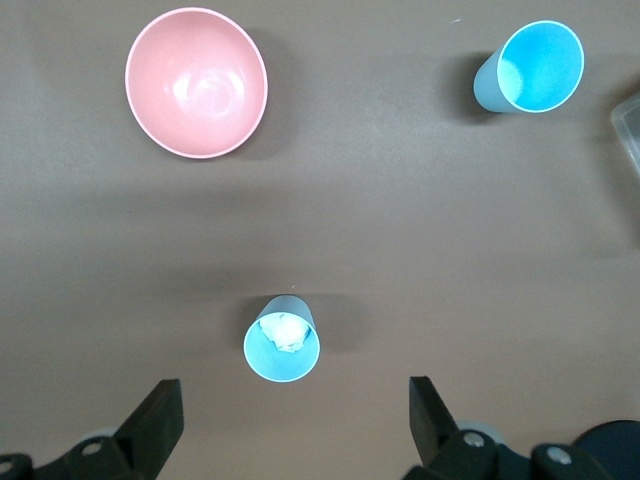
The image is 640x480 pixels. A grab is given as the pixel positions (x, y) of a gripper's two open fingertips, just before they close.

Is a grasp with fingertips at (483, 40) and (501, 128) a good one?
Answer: Yes

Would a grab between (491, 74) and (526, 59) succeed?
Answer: No

